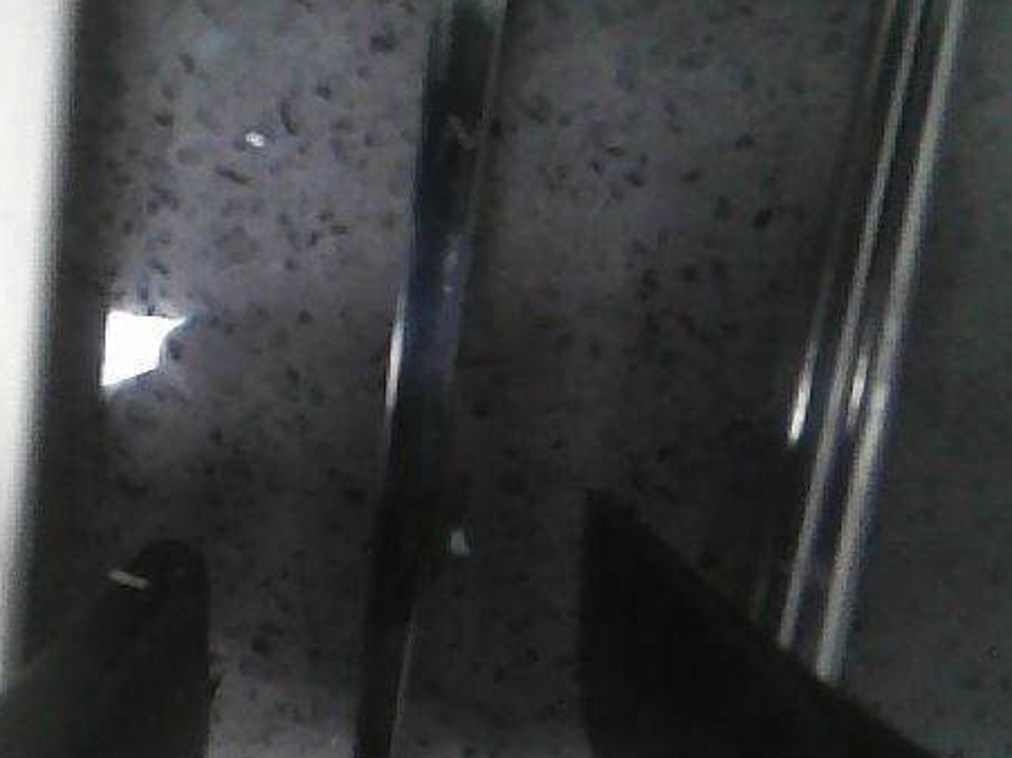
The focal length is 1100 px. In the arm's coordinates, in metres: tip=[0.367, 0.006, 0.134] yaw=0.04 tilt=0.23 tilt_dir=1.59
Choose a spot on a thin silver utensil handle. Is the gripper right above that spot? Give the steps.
Thin silver utensil handle: at (431, 315)
Going straight down, the gripper lands at: (404, 556)
Gap right in the image ≈ 0.004 m
Gap up in the image ≈ 0.029 m
Image right, in the arm's axes = (cos(yaw), sin(yaw)) = (cos(0.04), sin(0.04)) = (0.999, 0.040)
Image up, in the arm's axes = (-sin(yaw), cos(yaw)) = (-0.040, 0.999)
Move = gap right × image right + gap up × image up = 0.004 × (0.999, 0.040) + 0.029 × (-0.040, 0.999) = (0.003, 0.029) m
New position = tip + move = (0.367, 0.006) + (0.003, 0.029) = (0.370, 0.035) m
Length of the move = √(0.003² + 0.029²) = 0.029 m
Lined up (within 0.02 m)? 0.029 ≥ 0.02, so no
